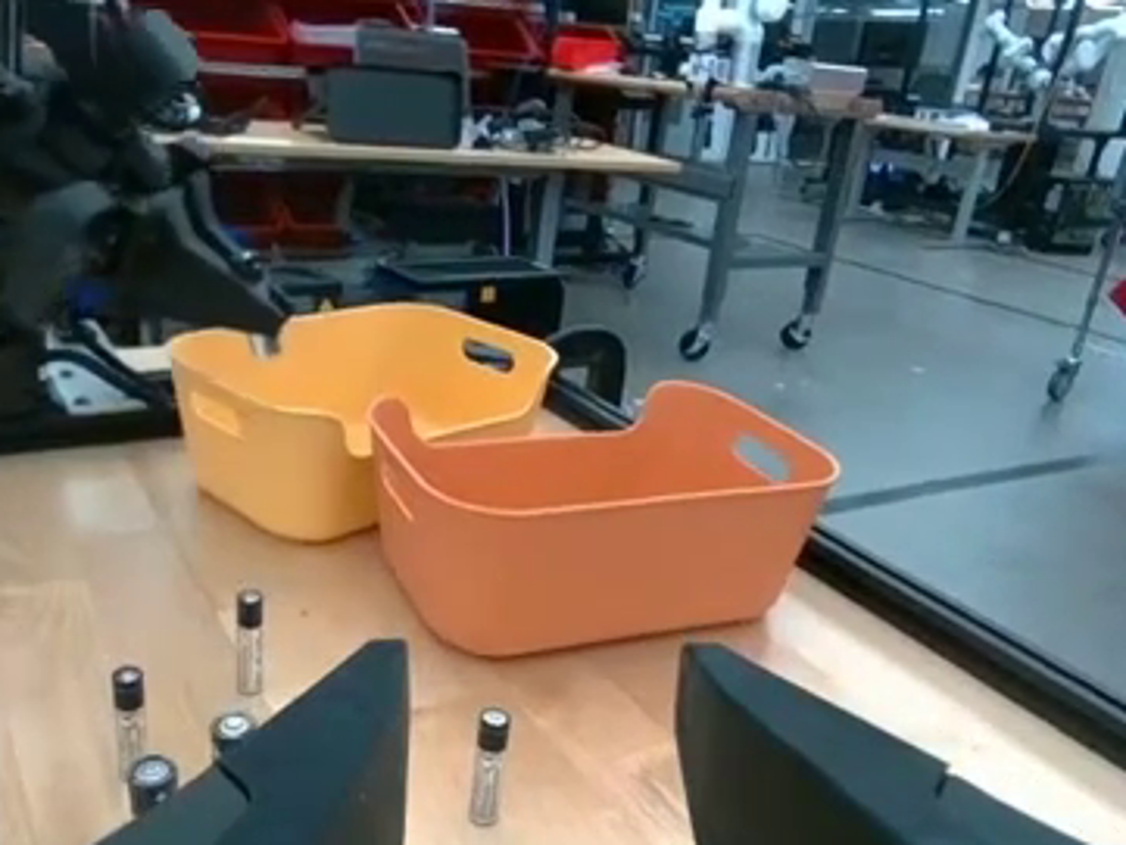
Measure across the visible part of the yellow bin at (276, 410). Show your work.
Actual span ≈ 20.3 cm
Edge pixels: (187, 447), (541, 394)
Apparent span = √((541 − 187)² + (447 − 394)²) = 358 px
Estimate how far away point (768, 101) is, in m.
3.362
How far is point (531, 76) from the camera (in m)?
4.082
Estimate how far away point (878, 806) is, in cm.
6.9
